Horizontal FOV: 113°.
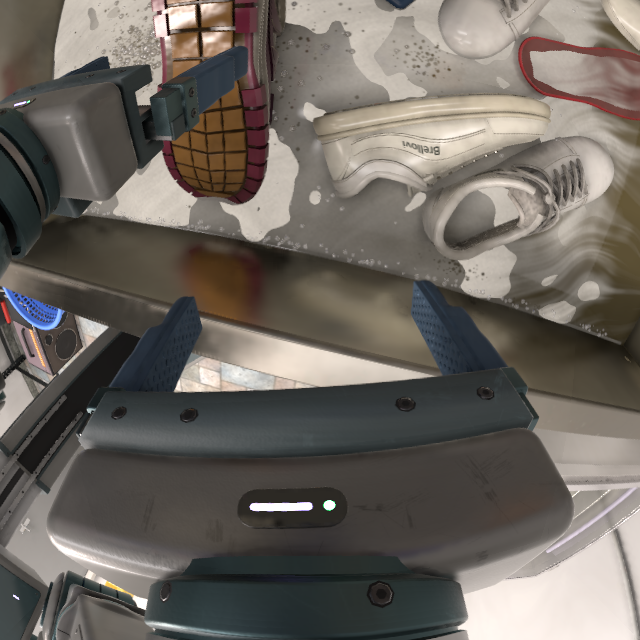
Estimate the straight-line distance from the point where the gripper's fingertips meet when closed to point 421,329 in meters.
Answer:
0.06

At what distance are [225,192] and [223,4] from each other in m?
0.21

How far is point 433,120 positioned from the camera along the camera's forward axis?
0.24 meters

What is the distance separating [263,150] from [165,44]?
14.3cm

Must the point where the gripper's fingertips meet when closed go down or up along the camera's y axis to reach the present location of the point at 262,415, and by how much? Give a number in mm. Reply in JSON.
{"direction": "down", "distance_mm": 29}

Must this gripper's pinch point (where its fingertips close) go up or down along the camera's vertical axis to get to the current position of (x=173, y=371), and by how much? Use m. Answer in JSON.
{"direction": "down", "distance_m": 0.029}

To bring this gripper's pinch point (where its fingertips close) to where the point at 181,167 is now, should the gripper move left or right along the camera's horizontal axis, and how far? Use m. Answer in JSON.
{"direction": "left", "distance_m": 0.143}

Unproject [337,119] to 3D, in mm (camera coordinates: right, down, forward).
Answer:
(16, -185, 261)

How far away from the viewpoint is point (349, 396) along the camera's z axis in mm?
74

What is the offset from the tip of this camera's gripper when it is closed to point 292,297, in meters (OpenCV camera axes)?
(-0.016, -0.012, 0.121)

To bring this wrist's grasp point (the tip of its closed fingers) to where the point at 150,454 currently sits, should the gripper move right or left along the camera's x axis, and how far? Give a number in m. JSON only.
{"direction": "left", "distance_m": 0.030}

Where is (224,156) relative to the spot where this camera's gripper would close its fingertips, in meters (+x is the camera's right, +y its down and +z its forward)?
(-0.087, -0.155, 0.123)

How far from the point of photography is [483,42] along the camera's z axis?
209 mm

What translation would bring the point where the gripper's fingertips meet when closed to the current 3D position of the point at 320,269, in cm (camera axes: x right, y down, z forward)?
(0.9, -4.6, 18.2)

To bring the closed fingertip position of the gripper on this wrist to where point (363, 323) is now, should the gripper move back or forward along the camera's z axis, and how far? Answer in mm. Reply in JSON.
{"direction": "forward", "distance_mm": 107}

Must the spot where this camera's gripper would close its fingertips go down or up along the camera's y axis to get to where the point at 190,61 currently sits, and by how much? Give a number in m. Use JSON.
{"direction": "up", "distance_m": 0.211}

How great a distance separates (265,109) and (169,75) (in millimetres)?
99

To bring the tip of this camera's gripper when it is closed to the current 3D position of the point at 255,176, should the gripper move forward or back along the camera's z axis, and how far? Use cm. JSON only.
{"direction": "forward", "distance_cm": 13.9}

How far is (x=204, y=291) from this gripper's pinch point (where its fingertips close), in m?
0.14

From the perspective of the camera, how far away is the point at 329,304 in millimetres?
286
